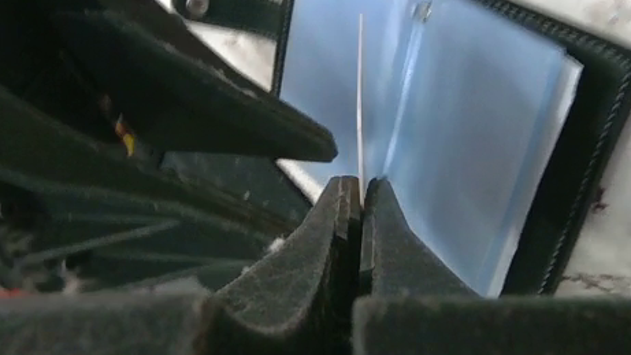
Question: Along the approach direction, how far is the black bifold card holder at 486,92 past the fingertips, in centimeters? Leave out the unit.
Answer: 3.8

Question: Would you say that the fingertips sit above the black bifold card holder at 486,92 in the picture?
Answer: no

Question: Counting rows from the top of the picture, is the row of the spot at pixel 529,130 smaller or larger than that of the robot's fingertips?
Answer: smaller

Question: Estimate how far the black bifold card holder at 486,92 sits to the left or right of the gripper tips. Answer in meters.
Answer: 0.035 right

